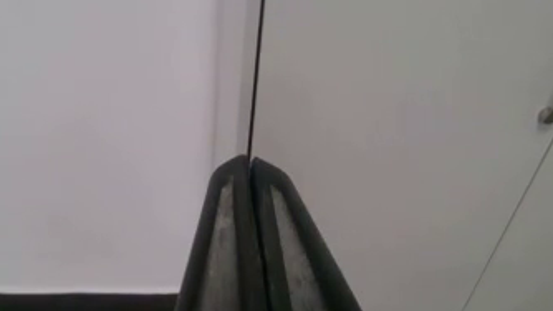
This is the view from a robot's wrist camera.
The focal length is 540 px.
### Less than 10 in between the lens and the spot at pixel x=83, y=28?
no

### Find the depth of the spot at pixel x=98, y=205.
From the lens, the spot at pixel x=98, y=205 is about 833 mm away.

